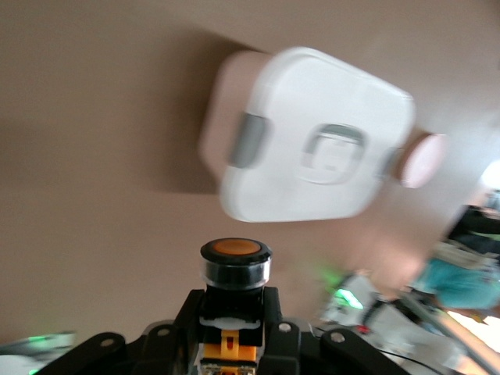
<question>Grasp planning: width of the switch, in millimetres? Just the number.</question>
<answer>32</answer>
<question>Which is more close to camera, the box or the switch?</question>
<answer>switch</answer>
<question>Range to the pink plate, in millimetres? Just the number.</question>
<answer>936</answer>
